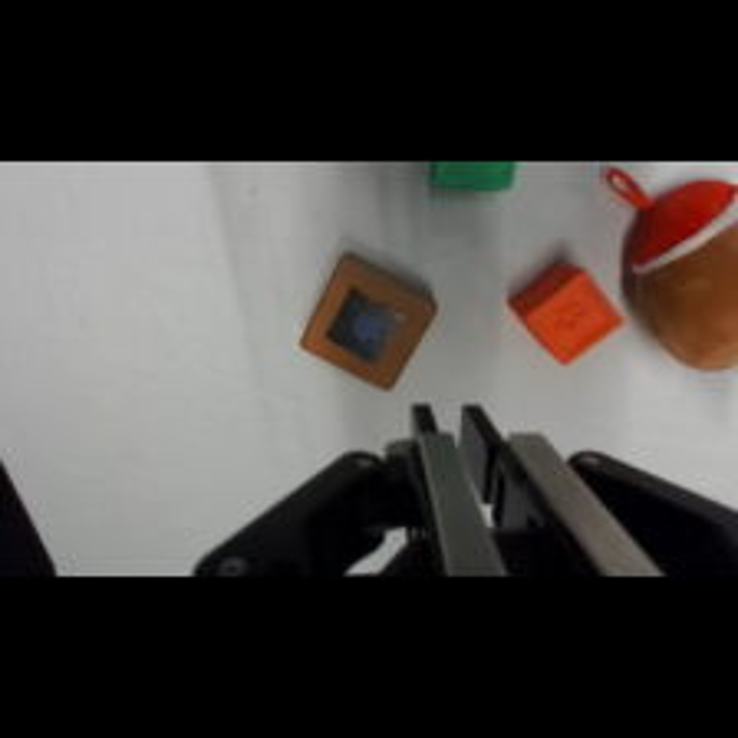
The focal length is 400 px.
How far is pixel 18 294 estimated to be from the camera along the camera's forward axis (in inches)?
14.99

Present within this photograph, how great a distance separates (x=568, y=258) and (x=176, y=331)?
367mm

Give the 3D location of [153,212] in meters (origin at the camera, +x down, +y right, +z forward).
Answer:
(-0.142, -0.190, 0.349)

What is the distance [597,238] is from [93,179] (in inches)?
17.07

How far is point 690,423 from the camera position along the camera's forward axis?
393 mm

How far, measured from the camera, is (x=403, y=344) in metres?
0.342

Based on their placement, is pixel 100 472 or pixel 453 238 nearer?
pixel 453 238

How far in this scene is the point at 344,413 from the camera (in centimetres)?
40.9

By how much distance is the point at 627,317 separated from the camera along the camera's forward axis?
361 mm

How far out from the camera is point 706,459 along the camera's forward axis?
1.330ft

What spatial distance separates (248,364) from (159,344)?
0.089 metres

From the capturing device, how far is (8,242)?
0.364m

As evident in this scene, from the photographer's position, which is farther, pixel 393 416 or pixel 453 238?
pixel 393 416

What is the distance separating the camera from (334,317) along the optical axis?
336 mm

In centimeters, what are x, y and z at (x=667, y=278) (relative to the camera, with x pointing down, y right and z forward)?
(-7.2, 22.4, 30.0)

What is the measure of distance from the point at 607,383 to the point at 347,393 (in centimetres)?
25.2

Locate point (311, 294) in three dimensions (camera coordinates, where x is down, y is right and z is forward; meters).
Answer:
(-0.073, -0.054, 0.367)

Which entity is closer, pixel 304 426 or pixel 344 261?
pixel 344 261

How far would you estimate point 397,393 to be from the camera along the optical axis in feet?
1.305

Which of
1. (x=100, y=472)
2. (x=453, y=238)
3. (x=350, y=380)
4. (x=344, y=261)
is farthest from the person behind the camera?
(x=100, y=472)

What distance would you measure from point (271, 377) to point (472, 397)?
20.1cm

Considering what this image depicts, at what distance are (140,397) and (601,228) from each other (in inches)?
18.28

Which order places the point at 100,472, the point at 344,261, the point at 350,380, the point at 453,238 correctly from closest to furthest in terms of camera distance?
the point at 344,261 → the point at 453,238 → the point at 350,380 → the point at 100,472
